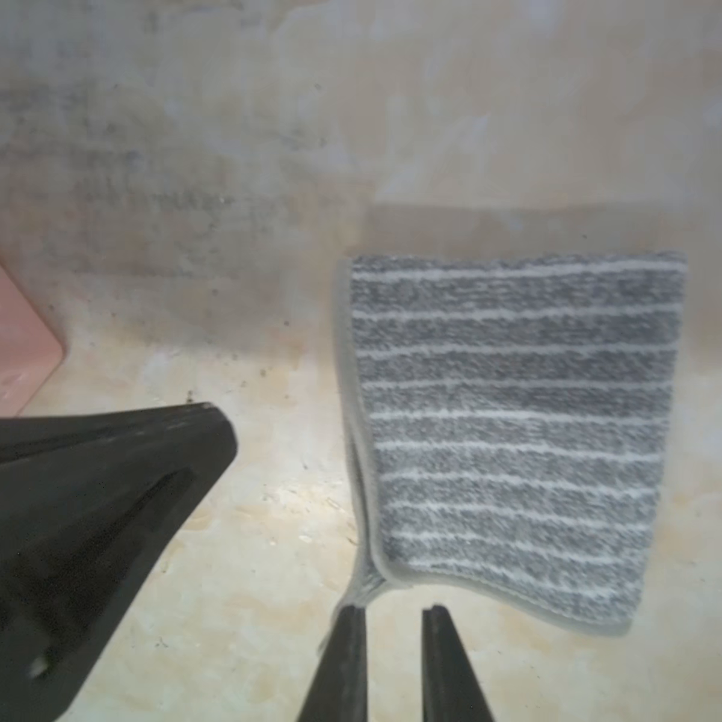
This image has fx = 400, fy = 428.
Measure how far the dishcloth at (512, 430) is from the gripper's fingertips. Report lengths in cm. Number only.

7.8

